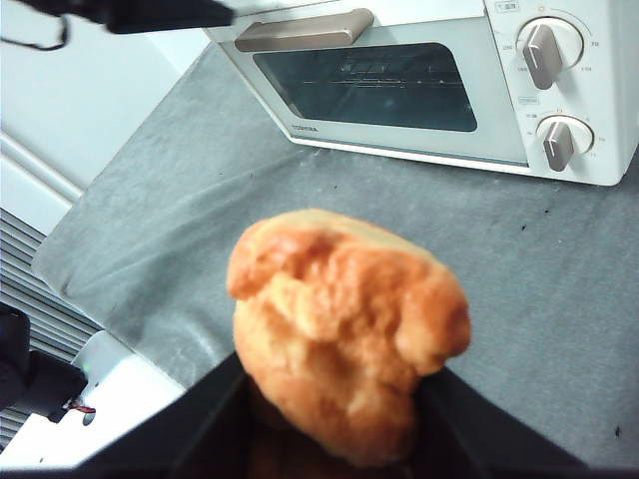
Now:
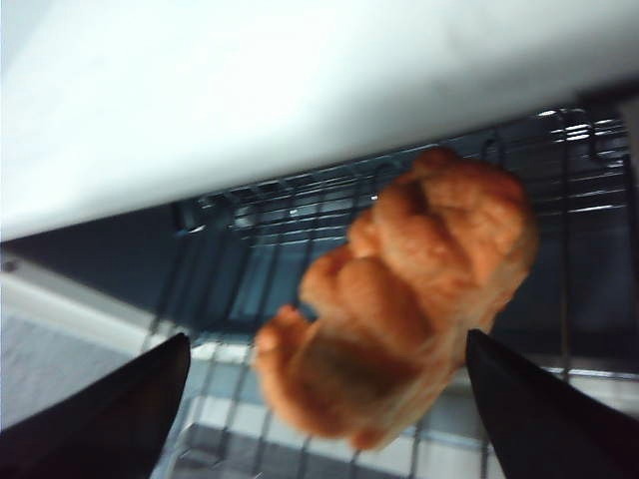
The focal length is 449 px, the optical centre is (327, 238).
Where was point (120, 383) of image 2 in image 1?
on the gripper
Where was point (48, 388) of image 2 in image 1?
[185, 155]
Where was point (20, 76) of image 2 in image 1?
out of view
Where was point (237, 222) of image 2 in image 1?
[344, 66]
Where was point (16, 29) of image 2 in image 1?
out of view
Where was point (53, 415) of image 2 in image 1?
on the gripper
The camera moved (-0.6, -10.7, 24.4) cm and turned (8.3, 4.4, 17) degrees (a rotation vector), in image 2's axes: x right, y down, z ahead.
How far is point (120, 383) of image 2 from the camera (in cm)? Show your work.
In image 1: it moves with the camera, so can't triangulate
Depth ≈ 9.2 cm
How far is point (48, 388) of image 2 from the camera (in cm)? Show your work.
In image 1: (185, 155)
Lens distortion: small
Without the rotation = (185, 155) rotated by (-8.3, -4.4, -17) degrees = (139, 270)
Parallax in y = 270 − 388 = -118 px
Pixels from centre = 270 − 238 = 32 px
Depth = (focal length × move down − pixels from centre × move ahead) / parallax = (449 × (-10.7) − 32 × 24.4) / (-118) = (-4804.3 − 780.8) / (-118) = -5585.1 / (-118) = 47.3 cm
